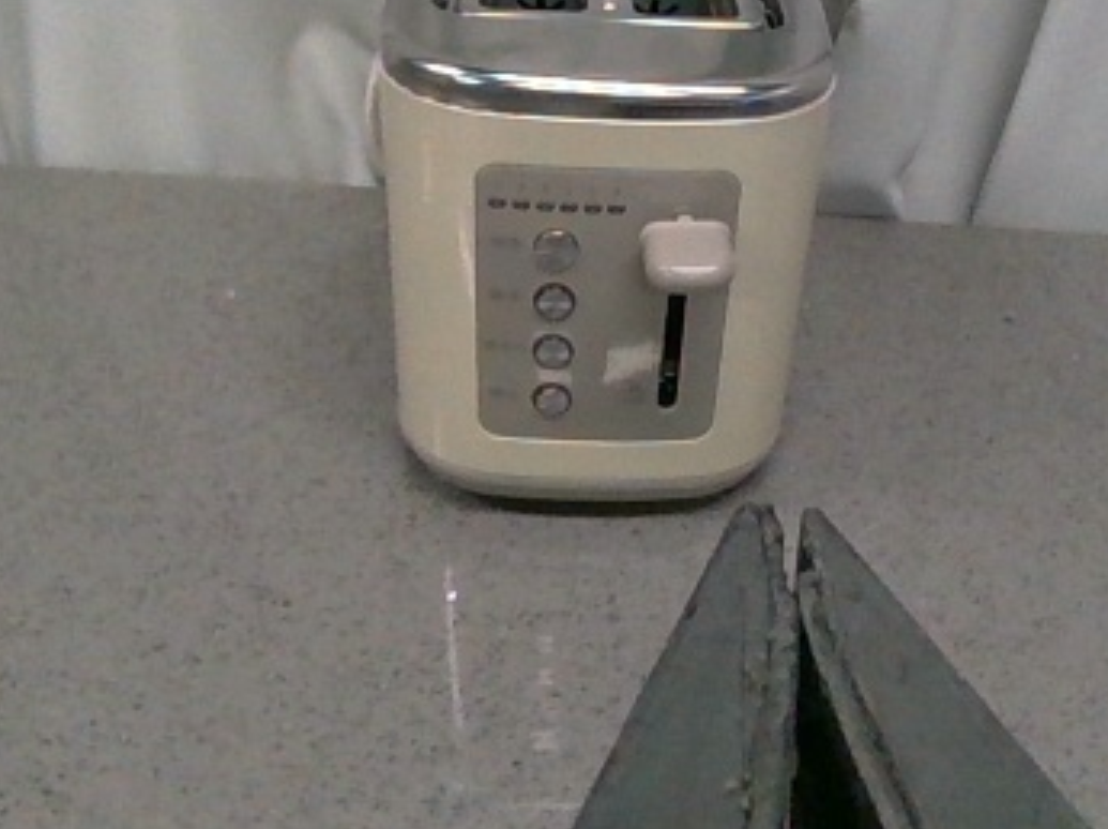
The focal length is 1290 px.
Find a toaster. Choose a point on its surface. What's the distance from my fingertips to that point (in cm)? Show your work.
Where the fingertips would meet: pixel (773, 547), depth ≈ 10.2 cm
Toaster: pixel (598, 104), depth ≈ 38.8 cm
Ahead = object depth - fingertip depth = 38.8 - 10.2 = 28.6 cm
Right of the fingertips ≈ -2.4 cm
Down from the fingertips ≈ -8.2 cm
Distance = sqrt(ahead^2 + right^2 + down^2) = sqrt(28.6^2 + (-2.4)^2 + (-8.2)^2) = 29.8 cm
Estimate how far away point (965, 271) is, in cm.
67.1
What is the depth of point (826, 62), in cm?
41.7
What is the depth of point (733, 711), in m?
0.07
